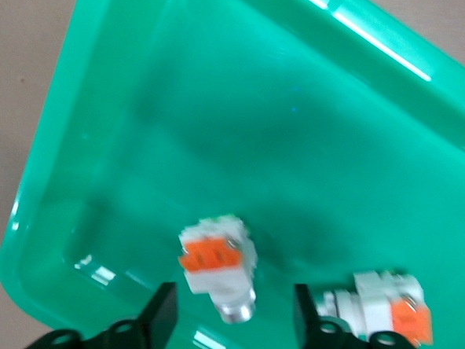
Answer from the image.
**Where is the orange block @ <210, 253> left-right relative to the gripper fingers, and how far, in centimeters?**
Left: 1.4 cm.

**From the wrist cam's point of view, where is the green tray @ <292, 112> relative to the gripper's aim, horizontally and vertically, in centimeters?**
Right: 3.1 cm; up: 10.0 cm.

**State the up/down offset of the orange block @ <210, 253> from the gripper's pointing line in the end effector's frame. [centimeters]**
Up: 2.3 cm.

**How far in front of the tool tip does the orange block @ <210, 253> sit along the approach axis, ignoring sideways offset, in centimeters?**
0.6 cm.

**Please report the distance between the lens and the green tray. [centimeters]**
16.3 cm.

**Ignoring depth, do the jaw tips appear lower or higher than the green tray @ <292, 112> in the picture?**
Lower.

